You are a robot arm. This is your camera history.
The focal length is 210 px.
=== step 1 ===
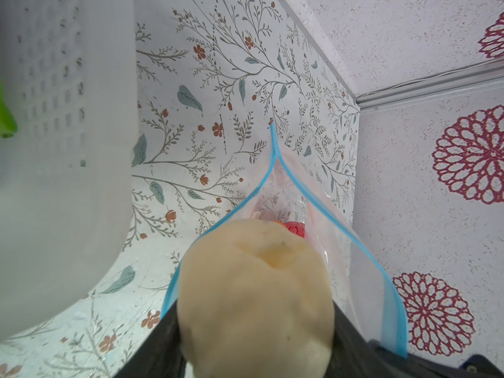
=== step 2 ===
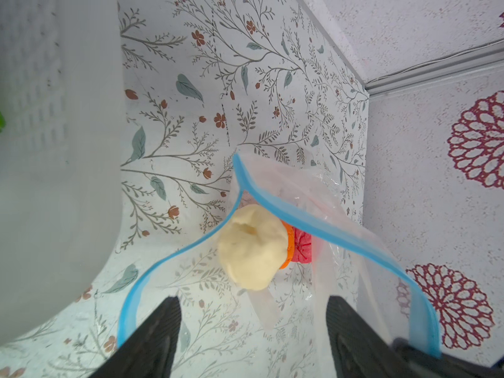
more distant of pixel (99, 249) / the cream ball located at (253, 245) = cream ball located at (253, 245)
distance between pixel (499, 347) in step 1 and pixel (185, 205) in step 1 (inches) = 27
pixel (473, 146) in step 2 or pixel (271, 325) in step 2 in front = pixel (271, 325) in step 2
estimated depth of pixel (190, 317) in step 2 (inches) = 9
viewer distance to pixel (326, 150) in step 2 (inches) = 17
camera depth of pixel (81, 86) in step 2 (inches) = 3
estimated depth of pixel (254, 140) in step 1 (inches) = 12
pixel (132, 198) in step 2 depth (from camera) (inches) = 7
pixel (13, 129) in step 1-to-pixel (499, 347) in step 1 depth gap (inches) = 12
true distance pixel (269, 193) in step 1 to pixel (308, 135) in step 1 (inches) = 6
